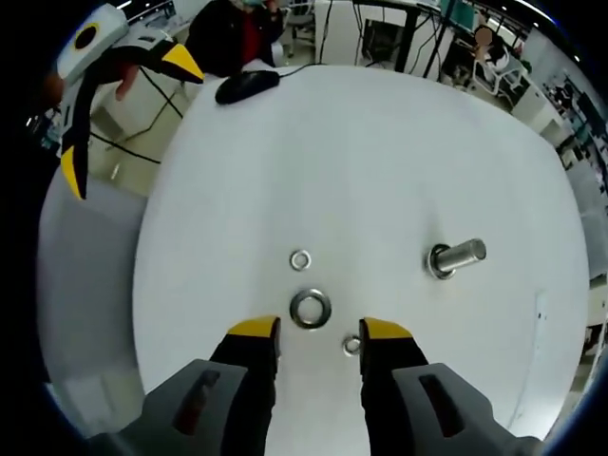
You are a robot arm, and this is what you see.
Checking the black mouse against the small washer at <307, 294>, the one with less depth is the small washer.
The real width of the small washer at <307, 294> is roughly 35 millimeters.
